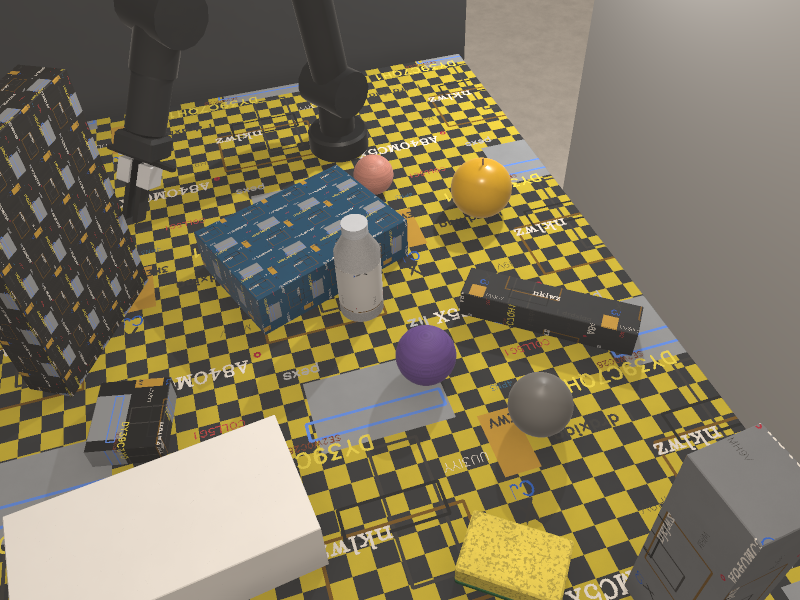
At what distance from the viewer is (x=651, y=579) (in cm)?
59.9

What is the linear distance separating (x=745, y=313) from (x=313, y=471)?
771mm

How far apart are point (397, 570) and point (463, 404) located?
197mm

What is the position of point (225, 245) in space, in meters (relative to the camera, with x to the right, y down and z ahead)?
(-0.213, -0.067, 0.891)

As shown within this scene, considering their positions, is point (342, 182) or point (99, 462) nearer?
point (99, 462)

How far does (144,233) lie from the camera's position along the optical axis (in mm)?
1005

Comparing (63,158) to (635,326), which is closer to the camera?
(63,158)

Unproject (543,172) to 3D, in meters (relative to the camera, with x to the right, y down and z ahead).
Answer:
(0.212, -0.188, 1.075)

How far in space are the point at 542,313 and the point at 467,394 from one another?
0.129 m

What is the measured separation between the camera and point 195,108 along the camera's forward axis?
1224 mm

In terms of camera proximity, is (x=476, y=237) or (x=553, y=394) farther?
(x=476, y=237)

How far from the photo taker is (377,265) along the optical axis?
831 mm

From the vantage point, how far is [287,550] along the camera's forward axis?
0.622m

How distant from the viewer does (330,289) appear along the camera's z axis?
898 mm

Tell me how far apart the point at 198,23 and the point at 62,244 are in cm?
28.0

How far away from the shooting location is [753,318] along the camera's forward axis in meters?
1.136

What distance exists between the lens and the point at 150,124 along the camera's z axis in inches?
32.63
